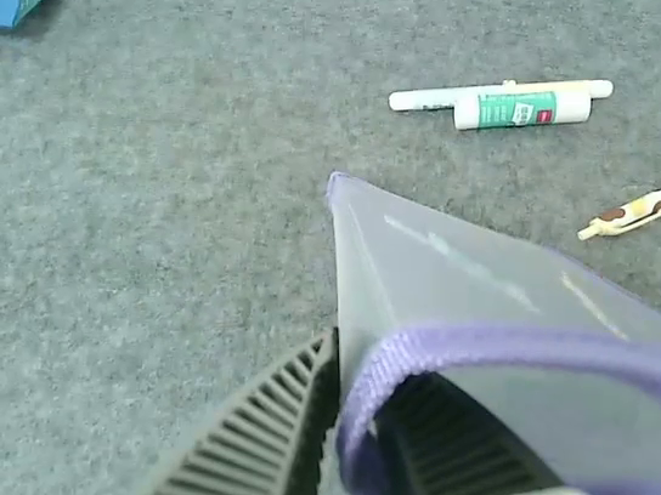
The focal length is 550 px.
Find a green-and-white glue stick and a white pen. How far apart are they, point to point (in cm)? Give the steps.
Green-and-white glue stick: pixel (503, 109), depth ≈ 32.9 cm
White pen: pixel (419, 100), depth ≈ 34.3 cm
Difference in the image plane ≈ 5.0 cm
Depth difference = 34.3 − 32.9 = 1.4 cm
Straight-line distance = √(difference in the image plane² + depth difference²) = √(5.0² + 1.4²) = 5.2 cm
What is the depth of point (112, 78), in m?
0.367
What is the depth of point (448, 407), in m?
0.103
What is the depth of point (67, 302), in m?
0.296
